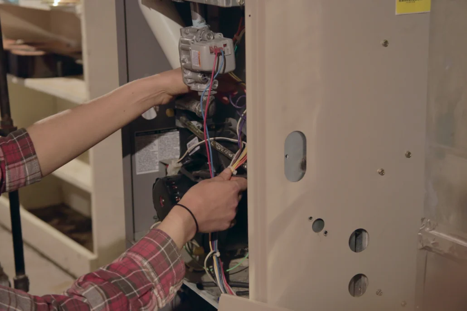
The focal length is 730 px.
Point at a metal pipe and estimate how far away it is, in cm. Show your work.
Location: (17, 243)
Edges: (13, 191), (23, 291)
Apparent size = sqrt((23 - 13)**2 + (291 - 191)**2) = 100 px
True size ~ 24.0 cm
Distance from the camera = focal length * true size / apparent size = 730 * 24.0 / 100 = 175.2 cm
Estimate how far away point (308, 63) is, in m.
1.063
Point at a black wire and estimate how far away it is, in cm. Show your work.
Location: (215, 285)
Edges: (196, 284), (249, 284)
Apparent size = 249 - 196 = 53 px
True size ~ 9.4 cm
Distance from the camera = focal length * true size / apparent size = 730 * 9.4 / 53 = 129.5 cm
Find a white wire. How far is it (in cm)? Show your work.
Location: (203, 142)
Edges: (177, 160), (245, 142)
Apparent size = sqrt((245 - 177)**2 + (160 - 142)**2) = 70 px
True size ~ 13.6 cm
Distance from the camera = focal length * true size / apparent size = 730 * 13.6 / 70 = 141.8 cm
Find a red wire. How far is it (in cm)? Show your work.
Location: (206, 114)
Edges: (211, 177), (216, 48)
Apparent size = sqrt((216 - 211)**2 + (177 - 48)**2) = 129 px
True size ~ 22.0 cm
Distance from the camera = focal length * true size / apparent size = 730 * 22.0 / 129 = 124.5 cm
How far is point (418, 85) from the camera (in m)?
1.166
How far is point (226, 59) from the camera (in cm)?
119.5
